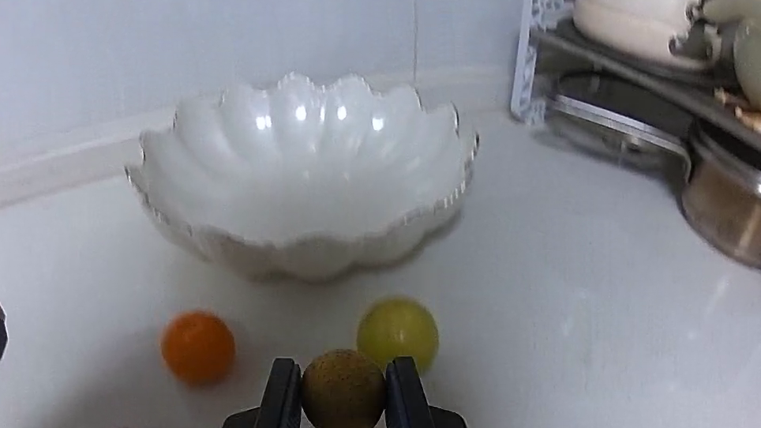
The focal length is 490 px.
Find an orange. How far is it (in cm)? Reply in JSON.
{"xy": [198, 347], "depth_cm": 26.7}
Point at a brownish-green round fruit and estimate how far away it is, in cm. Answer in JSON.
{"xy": [344, 396], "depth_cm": 11.0}
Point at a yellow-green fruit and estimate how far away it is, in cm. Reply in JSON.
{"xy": [397, 332], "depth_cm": 26.4}
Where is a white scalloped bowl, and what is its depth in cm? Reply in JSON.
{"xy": [194, 181], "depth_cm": 42.9}
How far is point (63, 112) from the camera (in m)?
0.443
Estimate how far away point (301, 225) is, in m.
0.399
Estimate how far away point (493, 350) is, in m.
0.298
